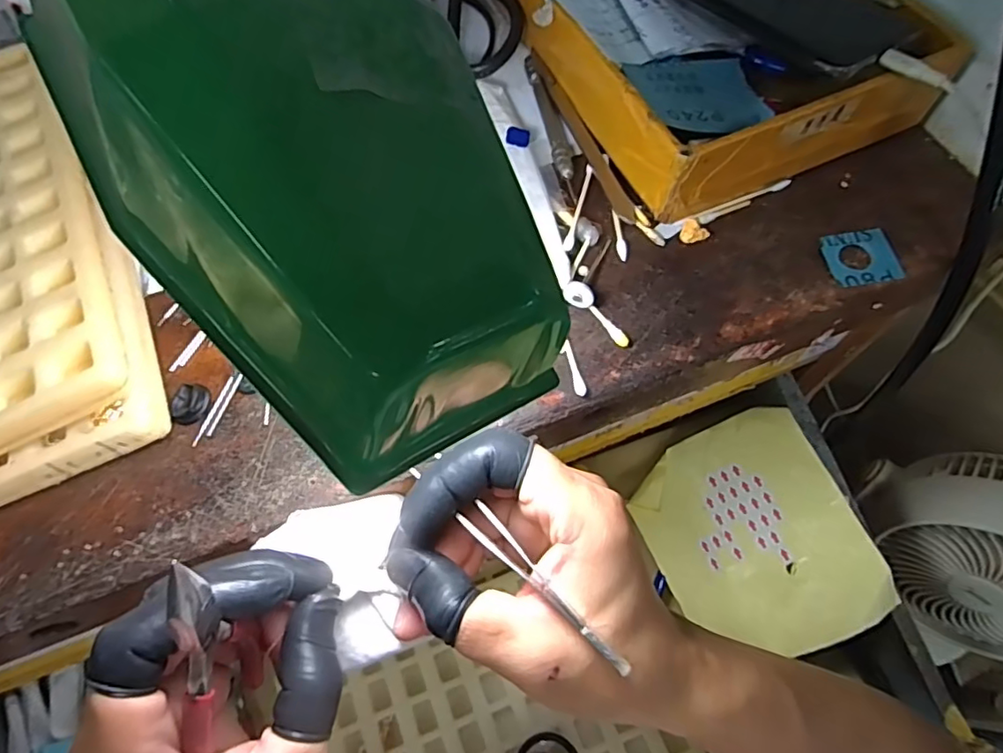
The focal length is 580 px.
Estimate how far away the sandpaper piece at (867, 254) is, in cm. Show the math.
Endpoints: (824, 263), (895, 253)
Actual size: about 3.7 cm
Size in pixels = sqrt((895 - 824)^2 + (263 - 253)^2) = 72 px
Distance from the camera = focal length * actual size / size in pixels = 580 * 3.7 / 72 = 29.8 cm
